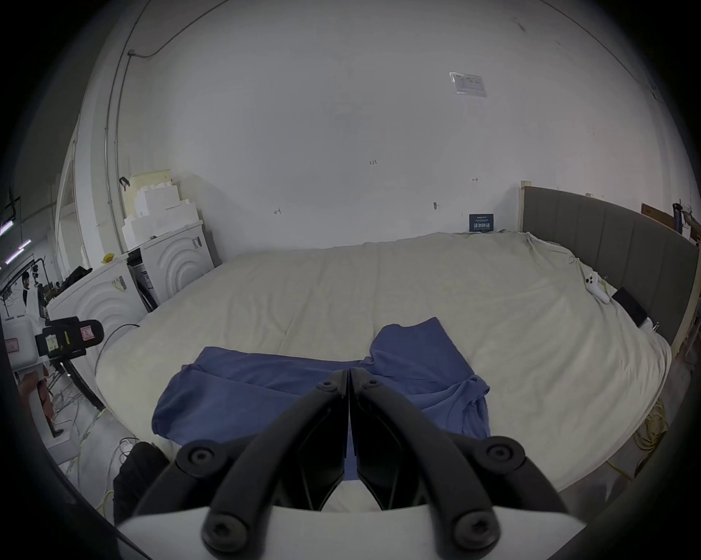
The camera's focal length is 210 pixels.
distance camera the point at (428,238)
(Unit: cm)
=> 108.3cm
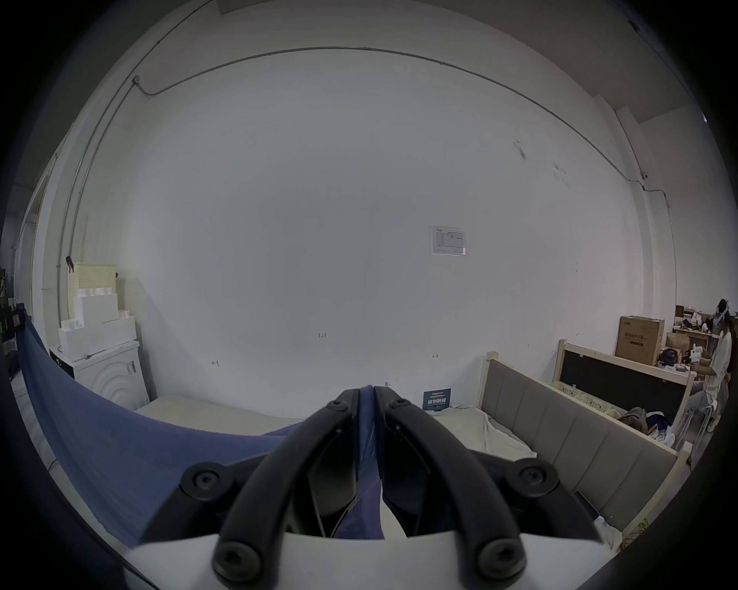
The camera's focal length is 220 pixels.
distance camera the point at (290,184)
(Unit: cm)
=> 102.8cm
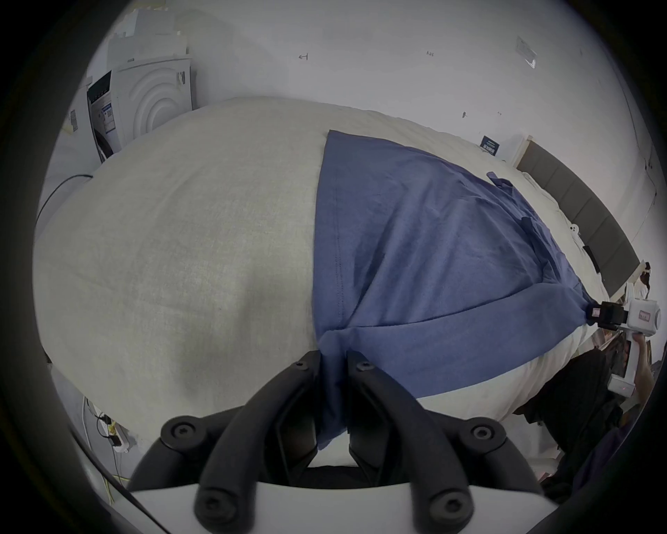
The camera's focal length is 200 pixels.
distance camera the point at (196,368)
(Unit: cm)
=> 9.1cm
